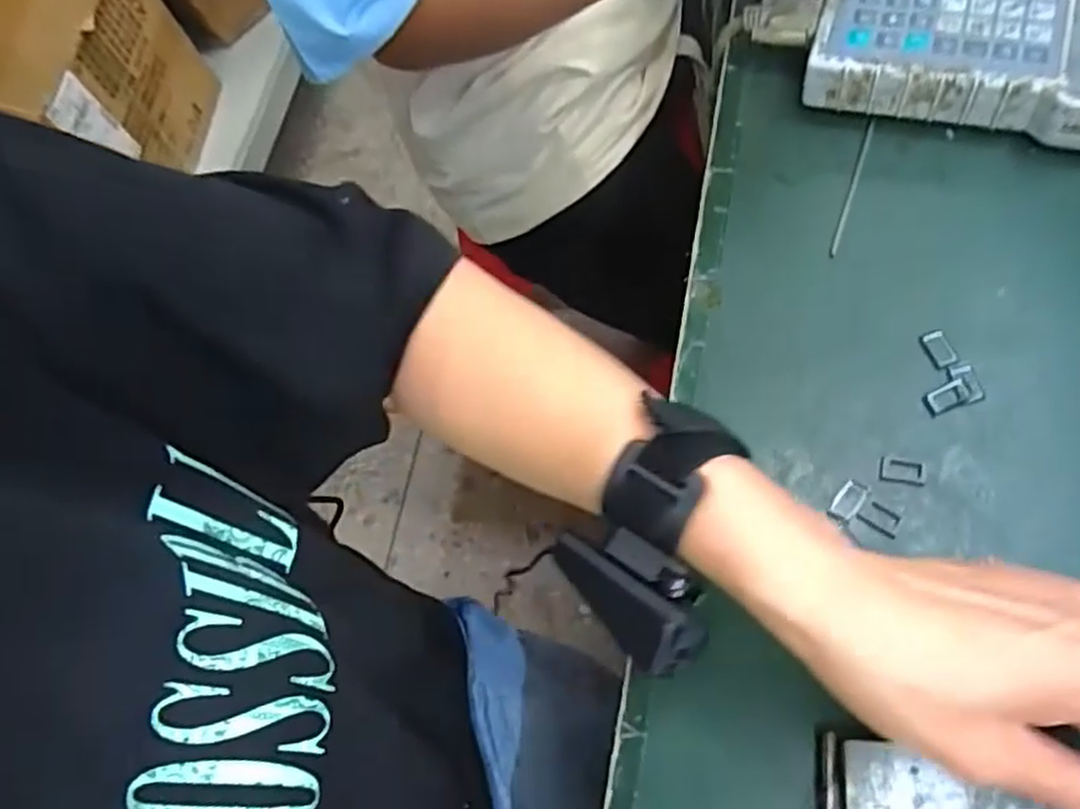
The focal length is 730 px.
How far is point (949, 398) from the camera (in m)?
0.348
